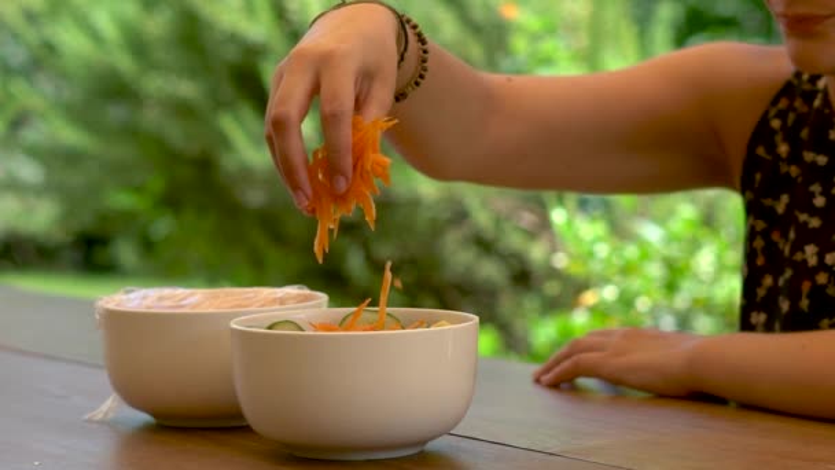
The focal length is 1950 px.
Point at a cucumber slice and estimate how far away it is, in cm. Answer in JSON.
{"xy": [372, 319], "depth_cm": 120.6}
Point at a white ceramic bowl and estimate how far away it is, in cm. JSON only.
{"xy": [355, 382], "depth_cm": 111.3}
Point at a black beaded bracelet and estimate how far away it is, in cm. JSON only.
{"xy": [420, 62], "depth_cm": 152.2}
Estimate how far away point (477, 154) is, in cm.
171.2
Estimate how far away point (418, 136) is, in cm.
164.1
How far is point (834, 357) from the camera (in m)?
1.352
